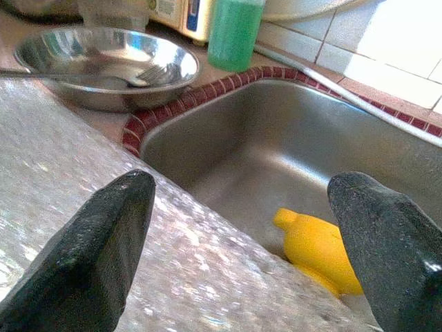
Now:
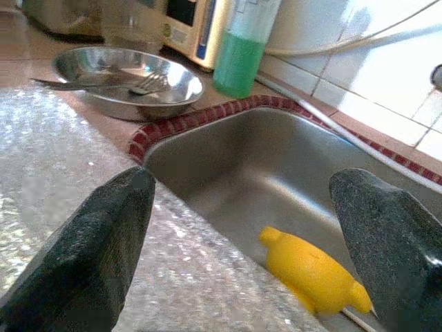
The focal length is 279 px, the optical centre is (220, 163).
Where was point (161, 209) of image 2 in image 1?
[166, 208]
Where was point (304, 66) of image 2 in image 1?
[305, 30]
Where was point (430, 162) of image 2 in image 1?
out of view
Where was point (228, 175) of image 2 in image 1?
[233, 156]
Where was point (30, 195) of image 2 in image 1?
[5, 207]
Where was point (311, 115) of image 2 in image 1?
[317, 84]
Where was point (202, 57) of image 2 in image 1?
[194, 29]
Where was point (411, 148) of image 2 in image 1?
[429, 110]
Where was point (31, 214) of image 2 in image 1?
[8, 231]
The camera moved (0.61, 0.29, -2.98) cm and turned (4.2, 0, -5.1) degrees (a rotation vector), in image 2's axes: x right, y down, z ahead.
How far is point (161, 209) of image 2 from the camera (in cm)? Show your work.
Same point in image 1: (166, 208)
Lens distortion: small
With the camera's turn undone = (166, 208) rotated by (-4.2, 0, 5.1) degrees = (160, 224)
Parallax in y = 224 - 209 = 15 px
Pixels from centre = 224 - 163 = 61 px
Depth = (focal length * move down - pixels from centre * move ahead) / parallax = (279 * 0.29 - 61 * (-2.98)) / 15 = (80.91 - (-181.78)) / 15 = 262.69 / 15 = 17.5 cm
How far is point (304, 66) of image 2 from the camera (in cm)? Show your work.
Same point in image 1: (305, 30)
Lens distortion: small
With the camera's turn undone = (305, 30) rotated by (-4.2, 0, 5.1) degrees = (313, 62)
Parallax in x = 313 - 304 = 9 px, too small to triangulate
Depth by eye ≈ 50.6 cm
